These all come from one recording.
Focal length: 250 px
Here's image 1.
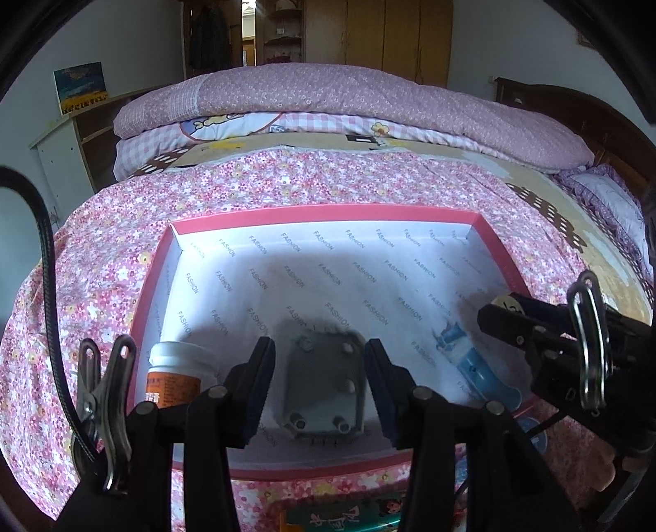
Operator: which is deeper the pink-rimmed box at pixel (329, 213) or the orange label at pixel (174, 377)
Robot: Of the pink-rimmed box at pixel (329, 213) and the orange label at pixel (174, 377), the one farther from the camera is the pink-rimmed box.
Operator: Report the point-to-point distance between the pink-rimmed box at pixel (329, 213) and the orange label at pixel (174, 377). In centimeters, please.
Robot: The pink-rimmed box at pixel (329, 213) and the orange label at pixel (174, 377) are 15.8 cm apart.
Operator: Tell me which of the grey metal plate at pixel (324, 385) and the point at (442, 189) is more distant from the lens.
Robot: Depth comparison of the grey metal plate at pixel (324, 385) and the point at (442, 189): the farther is the point at (442, 189).
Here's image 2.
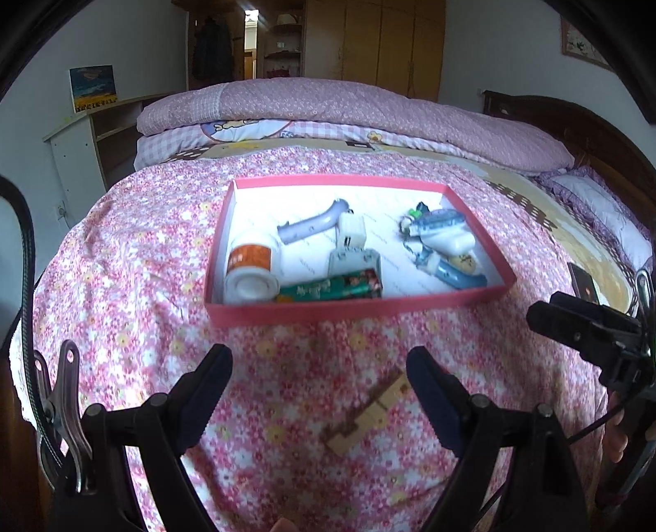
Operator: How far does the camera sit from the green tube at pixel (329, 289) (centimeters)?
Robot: In this image, the depth of the green tube at pixel (329, 289) is roughly 18.7 cm.
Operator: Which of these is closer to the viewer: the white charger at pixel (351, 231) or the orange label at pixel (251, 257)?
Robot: Of the white charger at pixel (351, 231) and the orange label at pixel (251, 257), the one in front from the camera's view is the orange label.
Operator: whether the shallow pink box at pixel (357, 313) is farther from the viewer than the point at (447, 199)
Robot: no
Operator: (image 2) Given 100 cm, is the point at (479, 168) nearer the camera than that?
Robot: yes
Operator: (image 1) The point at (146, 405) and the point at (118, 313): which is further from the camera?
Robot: In terms of distance to the camera, between the point at (146, 405) and the point at (118, 313) the larger belongs to the point at (118, 313).
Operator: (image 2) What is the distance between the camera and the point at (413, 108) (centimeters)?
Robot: The point at (413, 108) appears at a camera distance of 70.8 cm.
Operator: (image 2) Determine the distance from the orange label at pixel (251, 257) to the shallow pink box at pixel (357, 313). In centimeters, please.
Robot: A string stretched from the orange label at pixel (251, 257) to the shallow pink box at pixel (357, 313) would measure 8.8 cm.
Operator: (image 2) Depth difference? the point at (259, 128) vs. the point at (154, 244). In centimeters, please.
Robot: The additional distance from the camera to the point at (259, 128), beyond the point at (154, 244), is 43.5 cm.
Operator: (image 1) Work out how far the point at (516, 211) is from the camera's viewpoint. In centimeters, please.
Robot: The point at (516, 211) has a depth from the camera of 34.0 cm.
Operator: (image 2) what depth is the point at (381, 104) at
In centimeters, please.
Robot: Along the camera's viewing axis, the point at (381, 104) is 68.0 cm out.
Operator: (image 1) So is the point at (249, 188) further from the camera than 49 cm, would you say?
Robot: no
